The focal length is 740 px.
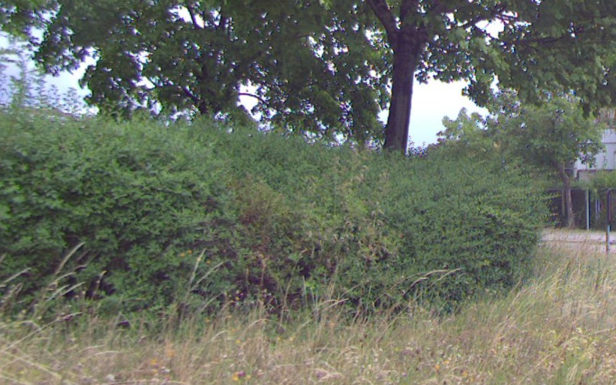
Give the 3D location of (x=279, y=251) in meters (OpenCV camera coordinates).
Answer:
(-0.19, 0.43, 5.91)

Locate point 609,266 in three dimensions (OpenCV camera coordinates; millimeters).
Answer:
(3398, 839, 7978)

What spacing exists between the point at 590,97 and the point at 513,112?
23057 millimetres

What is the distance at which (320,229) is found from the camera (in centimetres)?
601

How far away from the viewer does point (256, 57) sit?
636 inches

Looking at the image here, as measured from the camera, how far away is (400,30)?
10026 millimetres

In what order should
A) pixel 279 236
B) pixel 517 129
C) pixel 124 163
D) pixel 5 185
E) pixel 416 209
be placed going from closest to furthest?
pixel 5 185, pixel 124 163, pixel 279 236, pixel 416 209, pixel 517 129

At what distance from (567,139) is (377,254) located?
22954 millimetres

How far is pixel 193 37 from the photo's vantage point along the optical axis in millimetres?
12919

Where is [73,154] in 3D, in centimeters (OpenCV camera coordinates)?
(-141, -24, 506)

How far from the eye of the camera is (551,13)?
7496mm

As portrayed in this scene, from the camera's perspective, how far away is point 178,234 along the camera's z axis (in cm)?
550

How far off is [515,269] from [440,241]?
1632 millimetres

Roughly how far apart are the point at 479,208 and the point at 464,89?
774 centimetres

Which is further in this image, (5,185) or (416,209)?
(416,209)

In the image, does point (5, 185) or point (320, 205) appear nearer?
point (5, 185)

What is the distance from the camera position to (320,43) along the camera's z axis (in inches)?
555

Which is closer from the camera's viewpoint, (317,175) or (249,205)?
(249,205)

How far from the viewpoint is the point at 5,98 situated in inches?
193

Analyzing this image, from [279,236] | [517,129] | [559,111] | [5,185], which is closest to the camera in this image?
[5,185]

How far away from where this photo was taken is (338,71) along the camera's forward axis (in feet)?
45.2

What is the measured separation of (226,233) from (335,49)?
38.4 feet

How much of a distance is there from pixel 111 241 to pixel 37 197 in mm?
596
